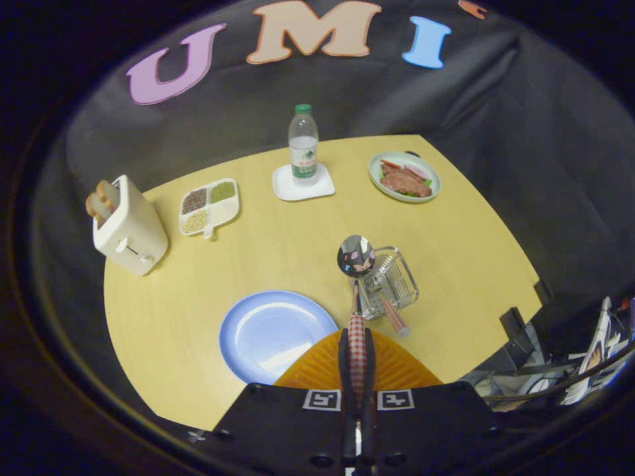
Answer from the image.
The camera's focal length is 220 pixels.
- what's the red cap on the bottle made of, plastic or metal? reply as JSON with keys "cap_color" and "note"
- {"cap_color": "green", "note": "the bottle's cap is green, not red; it looks like plastic"}
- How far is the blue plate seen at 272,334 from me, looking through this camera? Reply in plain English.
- That's 32 cm.
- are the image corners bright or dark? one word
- Dark
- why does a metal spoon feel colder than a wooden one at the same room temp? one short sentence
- Metal conducts heat away from your hand faster than wood does.
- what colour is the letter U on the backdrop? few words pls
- purple / light violet
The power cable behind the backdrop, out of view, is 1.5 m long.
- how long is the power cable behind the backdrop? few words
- 1.5 m
